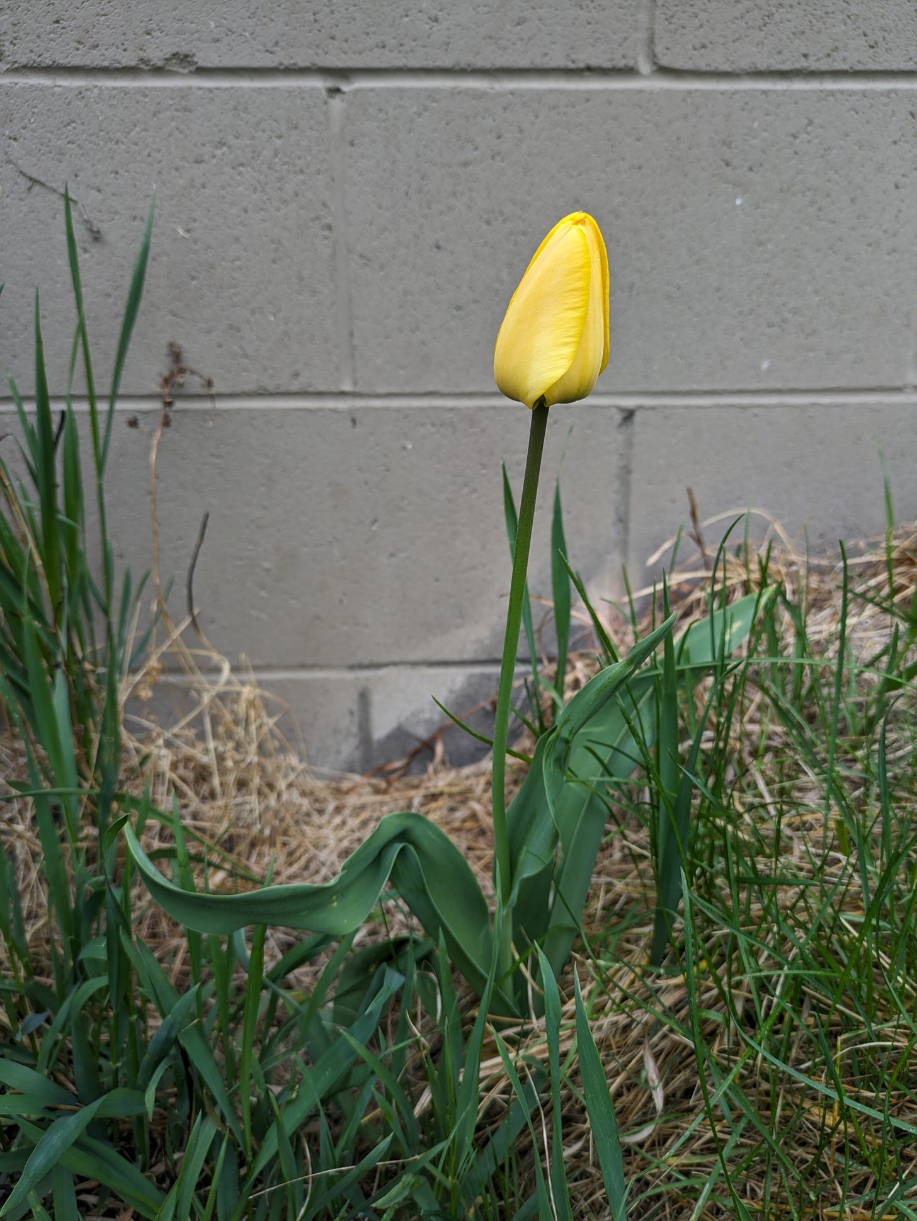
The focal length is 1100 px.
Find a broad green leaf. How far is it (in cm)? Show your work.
Location: (356, 893)
Opposite edges: (150, 893), (480, 893)
Size in pixels = 480 - 150 = 330 px
True size: about 12.8 cm
Depth = focal length * true size / size in pixels = 1100 * 12.8 / 330 = 42.7 cm
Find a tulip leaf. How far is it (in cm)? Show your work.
Location: (595, 773)
Opposite edges: (514, 941), (767, 590)
Size in pixels = sqrt((767 - 514)^2 + (941 - 590)^2) = 433 px
True size: about 18.7 cm
Depth = focal length * true size / size in pixels = 1100 * 18.7 / 433 = 47.5 cm
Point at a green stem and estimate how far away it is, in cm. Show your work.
Location: (512, 657)
Opposite edges: (502, 975), (541, 398)
Size in pixels = sqrt((541 - 502)^2 + (975 - 398)^2) = 578 px
True size: about 21.3 cm
Depth = focal length * true size / size in pixels = 1100 * 21.3 / 578 = 40.5 cm
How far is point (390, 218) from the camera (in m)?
0.651
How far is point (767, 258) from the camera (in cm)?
67.3
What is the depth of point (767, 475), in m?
0.717
